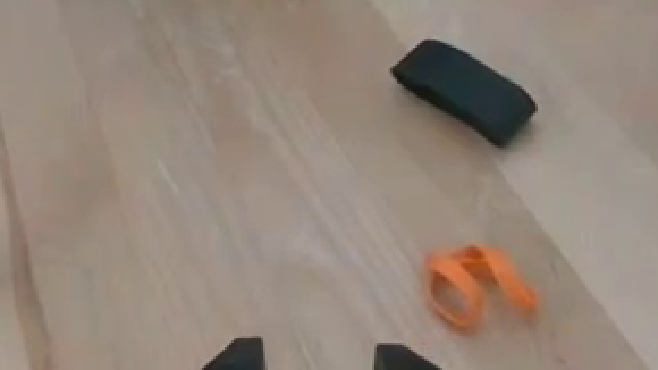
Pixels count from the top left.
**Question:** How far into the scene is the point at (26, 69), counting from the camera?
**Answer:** 38 centimetres

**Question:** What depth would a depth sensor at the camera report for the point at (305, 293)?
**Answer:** 27 centimetres

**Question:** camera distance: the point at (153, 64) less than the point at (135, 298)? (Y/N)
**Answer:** N

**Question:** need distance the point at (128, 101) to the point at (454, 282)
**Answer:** 18 centimetres

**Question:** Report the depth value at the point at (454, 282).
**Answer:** 25 centimetres

